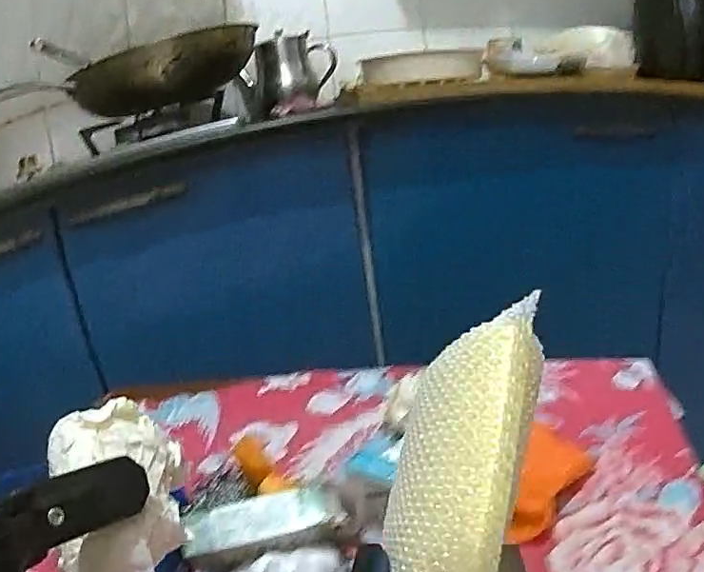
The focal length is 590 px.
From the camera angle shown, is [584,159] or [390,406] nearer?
[390,406]

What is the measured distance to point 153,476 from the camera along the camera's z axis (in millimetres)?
182

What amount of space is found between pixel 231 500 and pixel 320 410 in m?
0.17

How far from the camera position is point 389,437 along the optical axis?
441mm

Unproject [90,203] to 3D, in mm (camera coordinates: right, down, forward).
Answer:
(-324, -115, 676)

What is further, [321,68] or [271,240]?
[321,68]

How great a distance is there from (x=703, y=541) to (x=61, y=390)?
0.76 metres

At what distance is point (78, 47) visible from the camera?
1.06 metres

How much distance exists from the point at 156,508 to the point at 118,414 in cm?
3.5

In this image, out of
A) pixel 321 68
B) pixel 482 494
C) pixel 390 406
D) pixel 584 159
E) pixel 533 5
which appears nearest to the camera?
pixel 482 494

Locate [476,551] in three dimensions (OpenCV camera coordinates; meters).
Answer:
(0.022, 0.048, 0.096)

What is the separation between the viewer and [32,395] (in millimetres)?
724

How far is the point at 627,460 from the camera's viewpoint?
35.9cm

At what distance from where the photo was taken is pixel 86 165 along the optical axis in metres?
0.66

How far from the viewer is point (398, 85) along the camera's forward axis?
84.1cm

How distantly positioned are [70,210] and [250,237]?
236 millimetres

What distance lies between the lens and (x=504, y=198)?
76.4 cm
